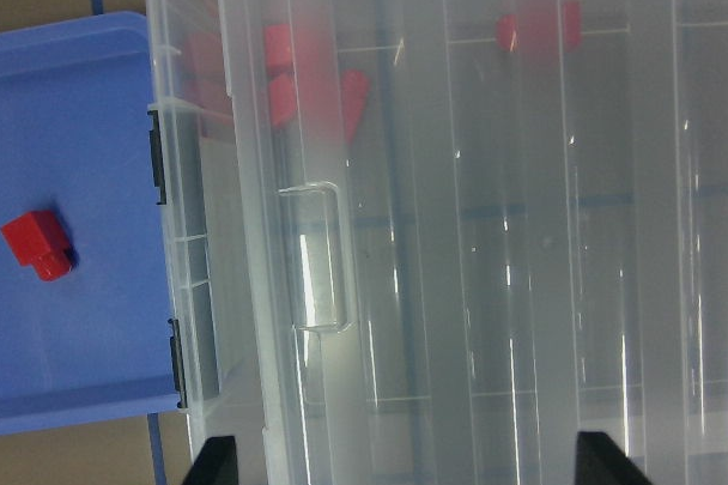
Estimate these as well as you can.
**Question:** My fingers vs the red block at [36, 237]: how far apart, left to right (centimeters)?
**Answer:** left 28.3

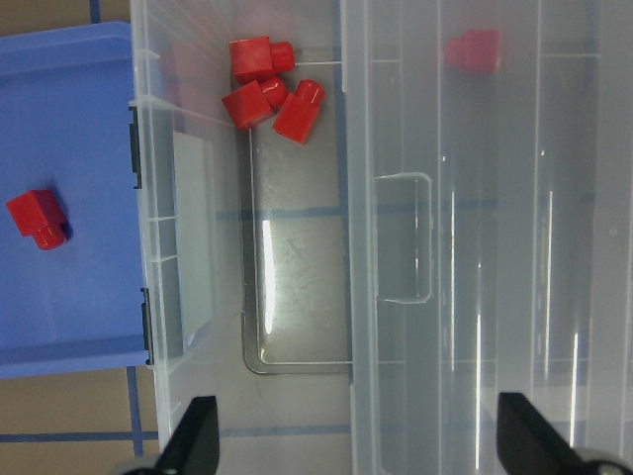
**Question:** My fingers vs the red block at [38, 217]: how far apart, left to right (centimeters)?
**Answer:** left 28.9

